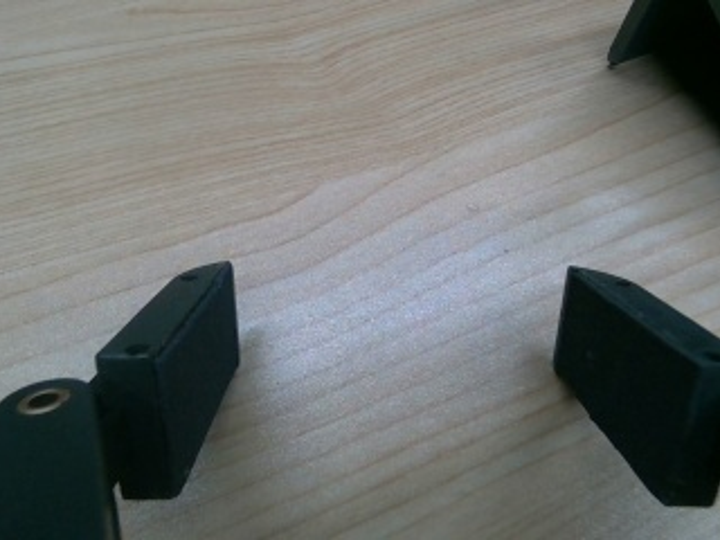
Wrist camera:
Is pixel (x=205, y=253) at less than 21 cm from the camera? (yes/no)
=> Yes.
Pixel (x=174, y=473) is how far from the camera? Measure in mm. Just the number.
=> 68
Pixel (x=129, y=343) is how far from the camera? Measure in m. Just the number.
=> 0.067
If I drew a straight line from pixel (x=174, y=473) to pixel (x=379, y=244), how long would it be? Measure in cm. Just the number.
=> 7.3
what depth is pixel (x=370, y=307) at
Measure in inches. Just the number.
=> 4.5
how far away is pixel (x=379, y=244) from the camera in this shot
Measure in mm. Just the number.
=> 124
